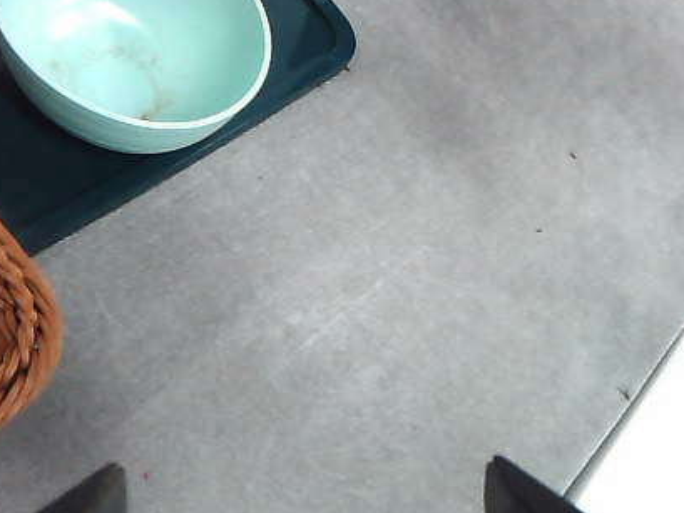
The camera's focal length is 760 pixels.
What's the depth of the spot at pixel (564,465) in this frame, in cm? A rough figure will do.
Around 40 centimetres.
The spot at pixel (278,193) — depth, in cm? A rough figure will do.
It's 40 centimetres away.
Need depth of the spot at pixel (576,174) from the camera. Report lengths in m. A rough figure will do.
Somewhere near 0.51 metres.
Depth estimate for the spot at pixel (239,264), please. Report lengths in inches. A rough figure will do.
Around 14 inches.
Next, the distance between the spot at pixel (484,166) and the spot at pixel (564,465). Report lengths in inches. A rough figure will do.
Looks like 7 inches.
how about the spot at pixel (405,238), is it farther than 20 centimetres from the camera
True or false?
True
